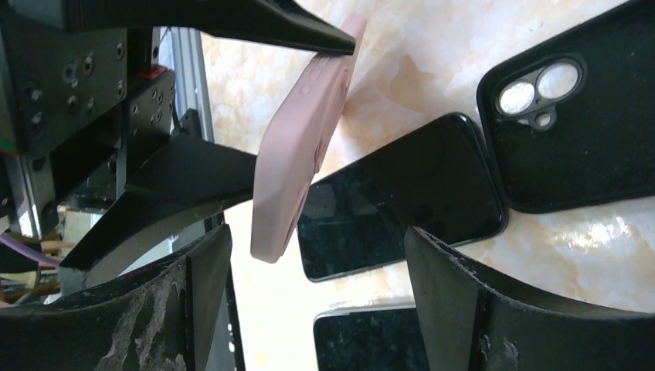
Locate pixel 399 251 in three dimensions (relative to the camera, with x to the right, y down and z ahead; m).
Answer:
(0.043, 0.038, 0.198)

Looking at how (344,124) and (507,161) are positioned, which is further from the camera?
(344,124)

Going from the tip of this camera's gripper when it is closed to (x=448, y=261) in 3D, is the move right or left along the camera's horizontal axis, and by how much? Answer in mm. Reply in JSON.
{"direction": "right", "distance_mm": 41}

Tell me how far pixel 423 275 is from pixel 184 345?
0.08 m

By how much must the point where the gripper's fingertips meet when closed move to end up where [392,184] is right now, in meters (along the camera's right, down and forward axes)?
(0.044, -0.023, 0.058)

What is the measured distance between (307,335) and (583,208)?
0.652 feet

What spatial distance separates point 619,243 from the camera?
0.14m

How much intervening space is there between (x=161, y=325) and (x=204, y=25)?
0.286 ft

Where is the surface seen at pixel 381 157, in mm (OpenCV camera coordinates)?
(35, -20, 214)

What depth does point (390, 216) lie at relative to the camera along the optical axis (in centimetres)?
20.5

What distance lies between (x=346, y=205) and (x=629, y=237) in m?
0.15

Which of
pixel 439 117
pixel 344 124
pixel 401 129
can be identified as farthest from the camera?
pixel 344 124

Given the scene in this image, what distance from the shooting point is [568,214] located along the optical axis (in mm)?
148

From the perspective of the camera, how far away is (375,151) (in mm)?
219

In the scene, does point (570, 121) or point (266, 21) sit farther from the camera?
point (570, 121)

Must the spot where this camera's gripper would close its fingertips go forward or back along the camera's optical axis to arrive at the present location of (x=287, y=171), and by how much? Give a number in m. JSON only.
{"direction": "back", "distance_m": 0.038}

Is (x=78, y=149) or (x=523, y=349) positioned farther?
(x=78, y=149)

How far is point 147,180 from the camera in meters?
0.16

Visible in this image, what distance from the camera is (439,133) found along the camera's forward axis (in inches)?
7.42

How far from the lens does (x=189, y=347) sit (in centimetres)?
10.1

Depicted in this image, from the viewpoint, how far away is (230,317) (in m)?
0.34

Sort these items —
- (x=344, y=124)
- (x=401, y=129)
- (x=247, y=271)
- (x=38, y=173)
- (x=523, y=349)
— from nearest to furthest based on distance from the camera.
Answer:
(x=523, y=349)
(x=38, y=173)
(x=401, y=129)
(x=344, y=124)
(x=247, y=271)

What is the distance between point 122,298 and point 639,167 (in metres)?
0.18

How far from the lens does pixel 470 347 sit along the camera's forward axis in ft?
0.28

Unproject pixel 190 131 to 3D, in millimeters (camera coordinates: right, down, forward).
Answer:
(-177, -72, 430)

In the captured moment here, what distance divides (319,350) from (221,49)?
36.1 centimetres

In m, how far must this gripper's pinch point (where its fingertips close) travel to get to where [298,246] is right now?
0.13
